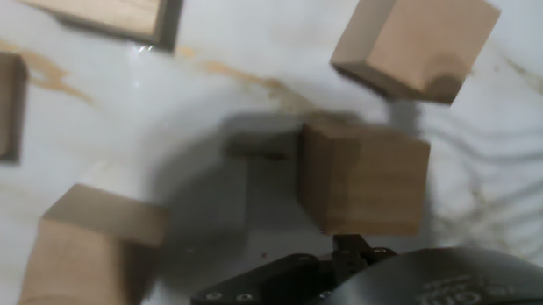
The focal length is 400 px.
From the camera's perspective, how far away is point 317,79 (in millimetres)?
264

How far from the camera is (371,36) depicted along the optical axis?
0.697 ft

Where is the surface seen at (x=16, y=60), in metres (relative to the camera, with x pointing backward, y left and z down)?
(-0.223, 0.141, -0.051)

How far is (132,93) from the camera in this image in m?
0.24

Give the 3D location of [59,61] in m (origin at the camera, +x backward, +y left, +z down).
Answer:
(-0.232, 0.122, -0.052)

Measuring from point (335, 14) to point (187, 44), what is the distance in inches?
3.80

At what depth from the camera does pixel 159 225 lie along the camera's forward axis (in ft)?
0.76

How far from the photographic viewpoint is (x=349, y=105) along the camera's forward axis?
27.2cm

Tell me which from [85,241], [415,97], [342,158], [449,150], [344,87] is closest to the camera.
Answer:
[85,241]

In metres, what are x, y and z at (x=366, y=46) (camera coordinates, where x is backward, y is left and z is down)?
(-0.213, -0.051, -0.057)

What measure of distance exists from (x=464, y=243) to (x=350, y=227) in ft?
0.48

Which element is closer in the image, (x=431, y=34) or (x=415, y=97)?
(x=431, y=34)

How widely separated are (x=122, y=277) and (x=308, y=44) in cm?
17.5

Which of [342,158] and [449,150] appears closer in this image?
[342,158]

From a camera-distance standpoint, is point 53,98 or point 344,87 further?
point 344,87

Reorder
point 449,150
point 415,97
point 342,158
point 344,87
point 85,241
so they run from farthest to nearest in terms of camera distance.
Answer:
1. point 449,150
2. point 344,87
3. point 415,97
4. point 342,158
5. point 85,241

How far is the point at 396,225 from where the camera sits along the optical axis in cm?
23.4

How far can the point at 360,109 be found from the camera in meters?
0.27

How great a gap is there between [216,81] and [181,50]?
0.03m

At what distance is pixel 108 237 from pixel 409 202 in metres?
0.17

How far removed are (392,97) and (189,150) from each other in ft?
0.47

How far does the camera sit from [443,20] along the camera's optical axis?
0.21 meters

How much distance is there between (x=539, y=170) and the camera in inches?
12.42
